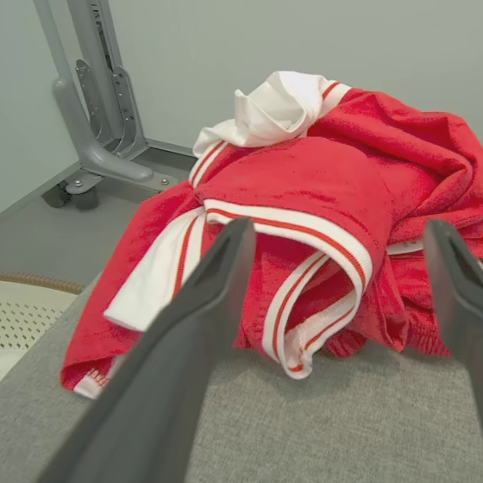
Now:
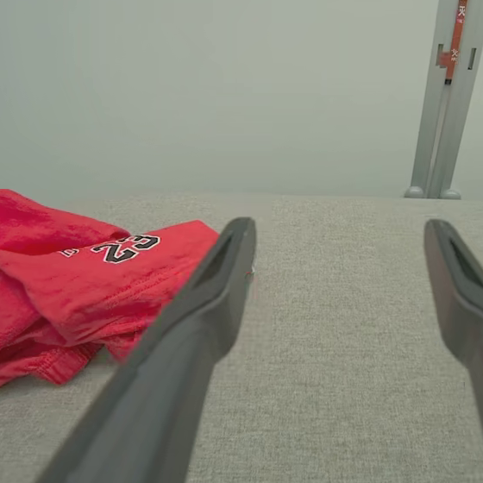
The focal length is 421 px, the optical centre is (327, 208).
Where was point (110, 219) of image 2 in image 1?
hidden
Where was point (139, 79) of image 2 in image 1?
[360, 1]
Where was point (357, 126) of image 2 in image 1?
out of view
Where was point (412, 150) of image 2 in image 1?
out of view
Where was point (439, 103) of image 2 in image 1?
out of view
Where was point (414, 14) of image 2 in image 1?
out of view
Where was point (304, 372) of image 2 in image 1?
out of view
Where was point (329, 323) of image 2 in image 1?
out of view
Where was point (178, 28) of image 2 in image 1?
out of view
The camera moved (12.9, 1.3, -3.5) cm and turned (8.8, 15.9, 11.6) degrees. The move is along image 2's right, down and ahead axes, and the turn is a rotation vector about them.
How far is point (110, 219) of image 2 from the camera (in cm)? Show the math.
Same point in image 1: hidden, so can't triangulate
Estimated depth ~ 42.7 cm
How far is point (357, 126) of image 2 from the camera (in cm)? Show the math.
Same point in image 1: out of view, so can't triangulate
Estimated depth ~ 75.4 cm
